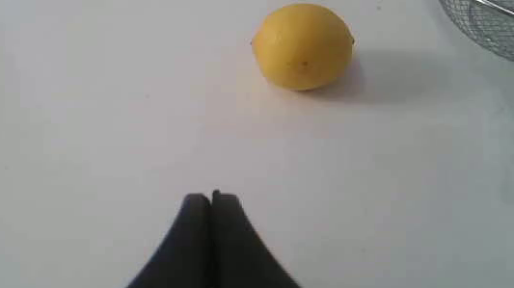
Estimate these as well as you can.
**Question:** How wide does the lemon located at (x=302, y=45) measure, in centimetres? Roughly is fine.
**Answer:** 6 centimetres.

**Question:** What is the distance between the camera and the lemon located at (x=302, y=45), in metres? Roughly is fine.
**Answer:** 0.28 metres.

